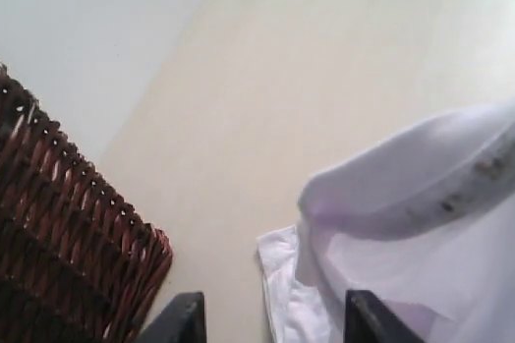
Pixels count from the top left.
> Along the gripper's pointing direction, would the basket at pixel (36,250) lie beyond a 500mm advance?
No
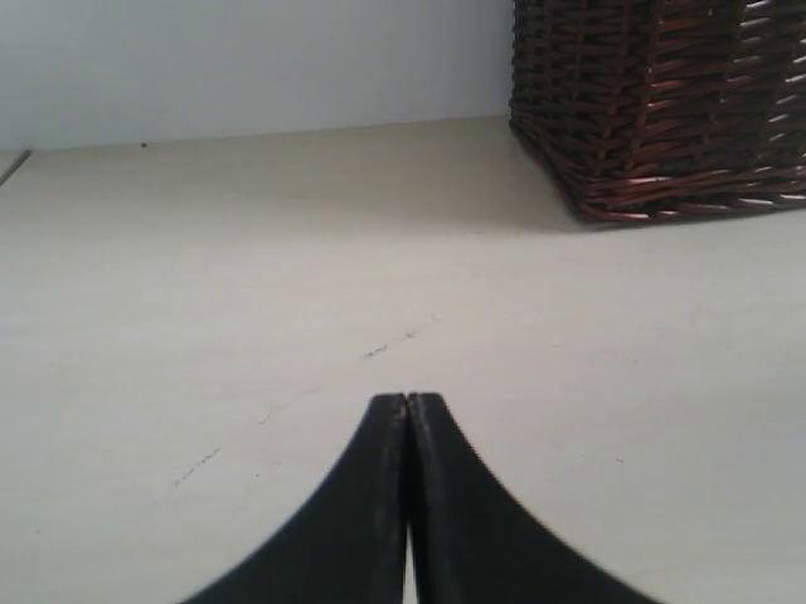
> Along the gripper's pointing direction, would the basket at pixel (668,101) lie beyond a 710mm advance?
No
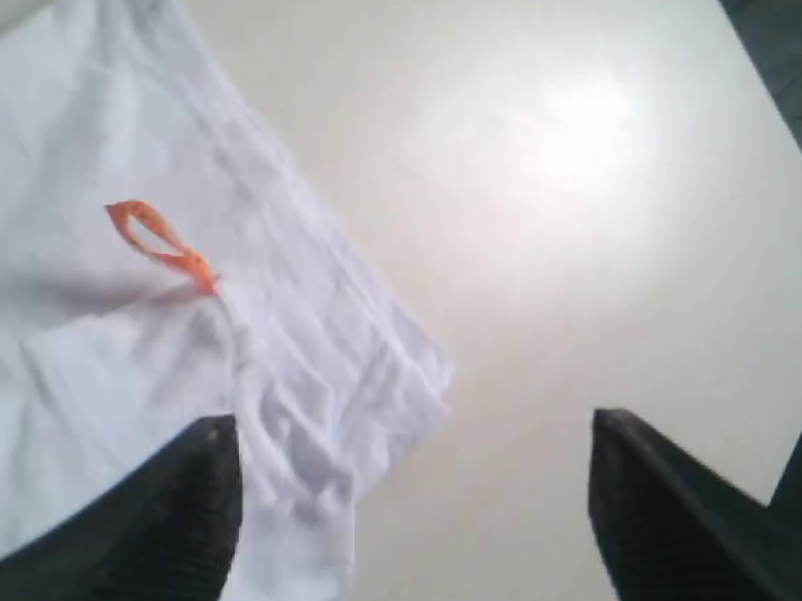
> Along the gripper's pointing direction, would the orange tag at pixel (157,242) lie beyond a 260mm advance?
No
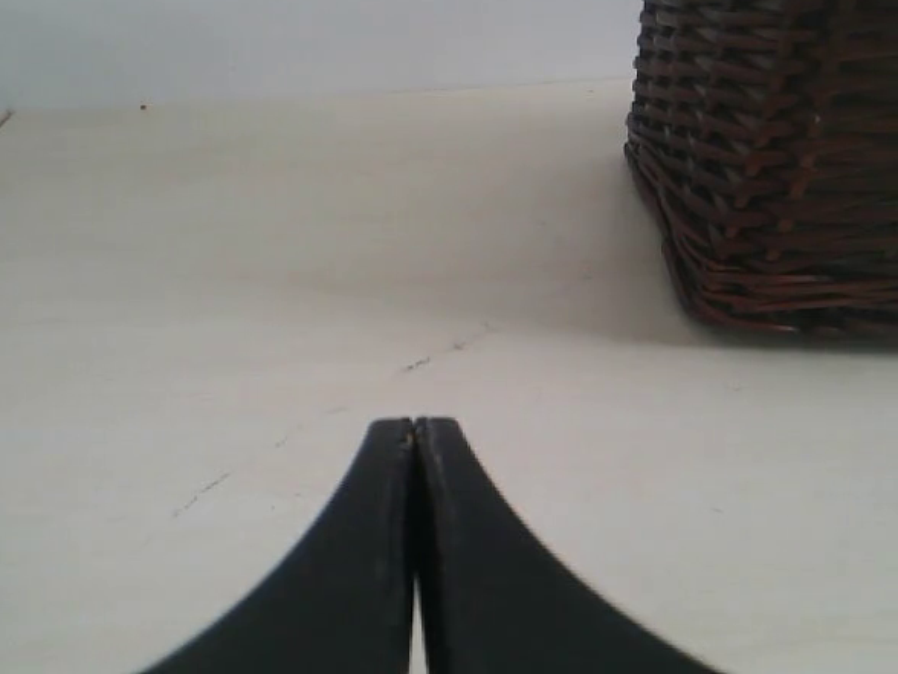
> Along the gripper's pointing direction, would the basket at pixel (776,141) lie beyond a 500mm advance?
No
